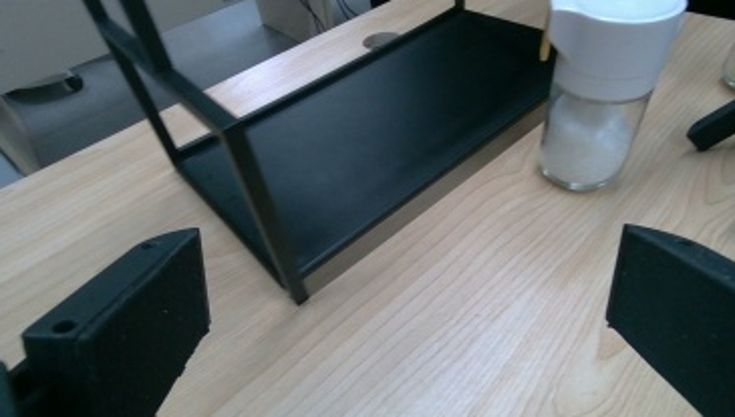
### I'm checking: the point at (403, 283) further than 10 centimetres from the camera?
Yes.

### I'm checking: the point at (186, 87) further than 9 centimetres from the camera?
Yes.

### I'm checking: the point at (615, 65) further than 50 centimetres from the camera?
No.

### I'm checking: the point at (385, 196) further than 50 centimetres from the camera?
No.

